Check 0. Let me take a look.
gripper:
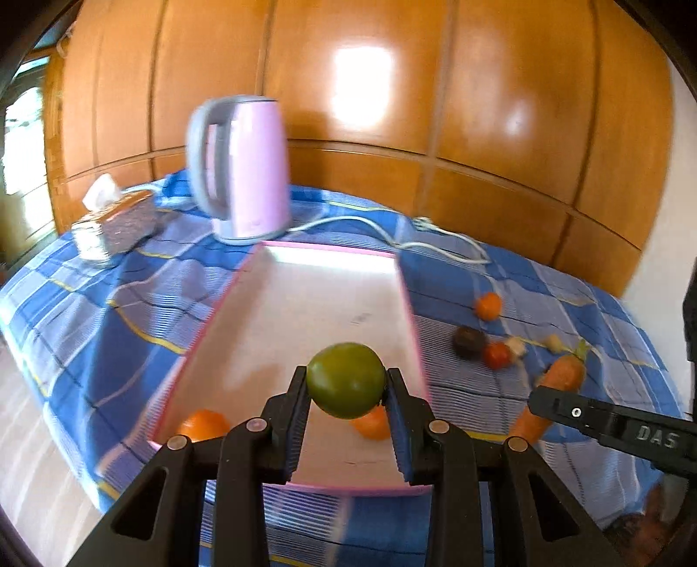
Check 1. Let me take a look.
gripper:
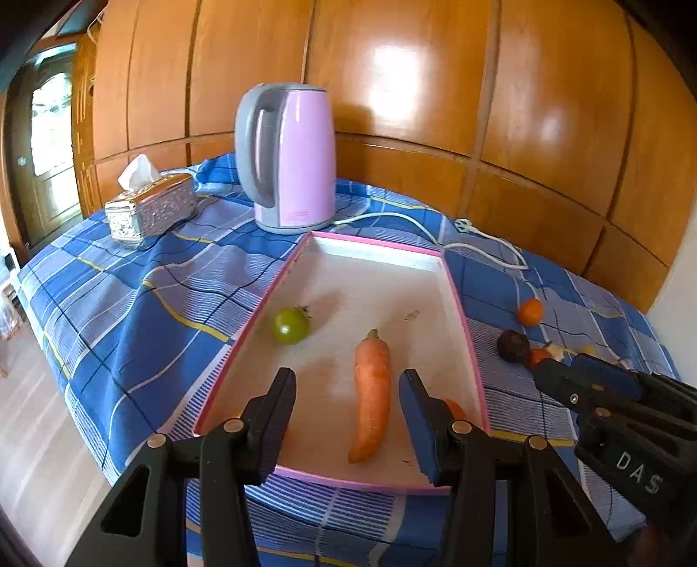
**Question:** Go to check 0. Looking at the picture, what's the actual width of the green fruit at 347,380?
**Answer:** 0.032 meters or so.

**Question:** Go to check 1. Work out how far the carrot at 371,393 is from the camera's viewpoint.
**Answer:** Its depth is about 0.175 meters.

